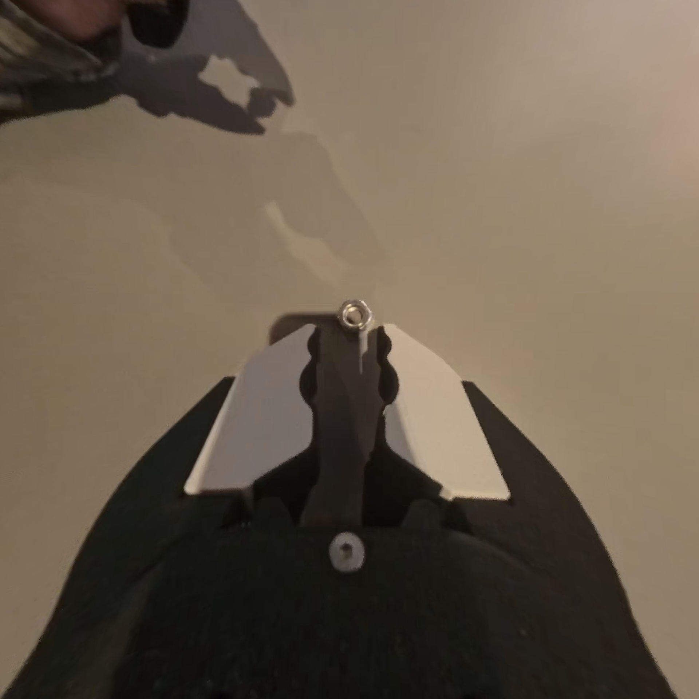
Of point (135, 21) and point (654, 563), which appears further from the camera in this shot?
point (135, 21)

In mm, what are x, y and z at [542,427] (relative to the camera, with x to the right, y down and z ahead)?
(94, 38, 142)

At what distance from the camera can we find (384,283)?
6.32 inches

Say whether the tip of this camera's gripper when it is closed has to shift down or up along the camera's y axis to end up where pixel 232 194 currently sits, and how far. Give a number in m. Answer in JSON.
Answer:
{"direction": "up", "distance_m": 0.084}

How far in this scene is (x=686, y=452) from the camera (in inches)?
5.34

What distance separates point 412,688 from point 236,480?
4.5cm

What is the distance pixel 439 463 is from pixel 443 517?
11 millimetres

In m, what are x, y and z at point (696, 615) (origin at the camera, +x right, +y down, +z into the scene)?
(0.148, 0.113, 0.125)

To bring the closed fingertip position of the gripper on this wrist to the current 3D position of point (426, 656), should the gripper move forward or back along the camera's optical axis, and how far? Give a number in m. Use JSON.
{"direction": "back", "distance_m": 0.105}

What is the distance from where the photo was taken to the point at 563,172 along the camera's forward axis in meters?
0.164

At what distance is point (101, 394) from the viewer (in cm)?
16.0

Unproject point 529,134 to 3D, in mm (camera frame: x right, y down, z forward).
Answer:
(104, -124, 169)

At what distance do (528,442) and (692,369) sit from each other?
5.48 inches

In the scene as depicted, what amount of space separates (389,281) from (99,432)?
17.5 cm

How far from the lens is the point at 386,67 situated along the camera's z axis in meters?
0.184

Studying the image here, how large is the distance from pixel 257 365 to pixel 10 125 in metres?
0.269

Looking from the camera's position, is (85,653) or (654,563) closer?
(85,653)

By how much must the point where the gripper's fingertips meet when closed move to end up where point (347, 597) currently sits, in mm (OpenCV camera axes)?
(0, 47, -99)

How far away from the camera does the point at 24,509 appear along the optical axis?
15.2 centimetres

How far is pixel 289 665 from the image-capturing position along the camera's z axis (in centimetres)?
3.8

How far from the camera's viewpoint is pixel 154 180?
18.2 cm

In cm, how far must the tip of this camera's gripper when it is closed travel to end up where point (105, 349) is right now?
13.9

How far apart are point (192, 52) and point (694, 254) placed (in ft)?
1.062

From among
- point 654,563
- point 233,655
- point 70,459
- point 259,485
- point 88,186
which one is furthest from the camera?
point 88,186

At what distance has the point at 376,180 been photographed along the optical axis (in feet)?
0.563

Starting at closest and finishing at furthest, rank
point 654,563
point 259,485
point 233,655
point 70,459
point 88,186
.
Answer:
point 233,655 < point 259,485 < point 654,563 < point 70,459 < point 88,186

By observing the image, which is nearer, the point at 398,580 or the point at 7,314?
the point at 398,580
